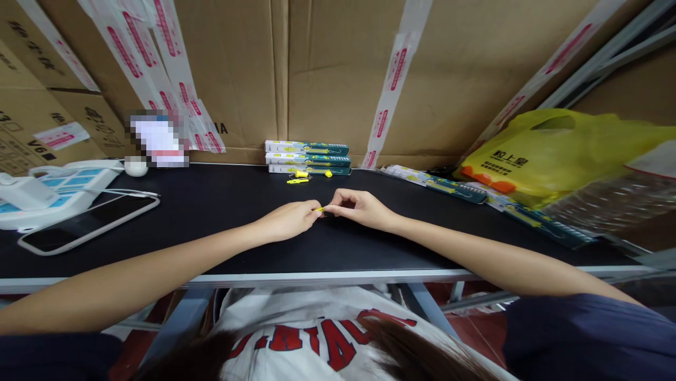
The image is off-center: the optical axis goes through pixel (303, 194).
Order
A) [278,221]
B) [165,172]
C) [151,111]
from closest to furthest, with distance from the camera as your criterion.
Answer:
[278,221], [151,111], [165,172]

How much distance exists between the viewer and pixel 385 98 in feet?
1.295

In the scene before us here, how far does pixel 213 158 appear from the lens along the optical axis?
483 mm

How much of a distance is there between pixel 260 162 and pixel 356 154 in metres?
0.282

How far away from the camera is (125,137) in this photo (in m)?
0.420

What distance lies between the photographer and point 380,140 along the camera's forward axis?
472 millimetres

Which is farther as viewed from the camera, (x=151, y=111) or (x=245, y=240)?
(x=151, y=111)

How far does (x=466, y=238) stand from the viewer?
23.7 cm

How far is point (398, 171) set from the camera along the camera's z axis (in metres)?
0.494

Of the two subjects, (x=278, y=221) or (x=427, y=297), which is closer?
(x=278, y=221)

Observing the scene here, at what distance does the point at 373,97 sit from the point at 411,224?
1.225 feet

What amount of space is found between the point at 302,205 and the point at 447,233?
0.210m

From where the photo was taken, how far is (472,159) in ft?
1.514

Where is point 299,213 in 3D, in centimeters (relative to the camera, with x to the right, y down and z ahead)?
(-0.5, 3.5, 24.4)

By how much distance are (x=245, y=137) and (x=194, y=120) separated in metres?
0.120

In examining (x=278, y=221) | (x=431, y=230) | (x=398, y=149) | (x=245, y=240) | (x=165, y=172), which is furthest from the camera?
(x=398, y=149)

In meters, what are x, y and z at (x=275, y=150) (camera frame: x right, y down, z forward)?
(-0.072, -0.149, 0.444)

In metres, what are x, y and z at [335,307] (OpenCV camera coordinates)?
(0.049, 0.228, 0.262)

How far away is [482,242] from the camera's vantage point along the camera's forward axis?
231 mm

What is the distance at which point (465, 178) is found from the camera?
0.490 meters

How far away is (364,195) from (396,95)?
343 millimetres

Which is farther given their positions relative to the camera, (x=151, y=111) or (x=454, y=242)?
(x=151, y=111)

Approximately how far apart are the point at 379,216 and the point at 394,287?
1.184 ft
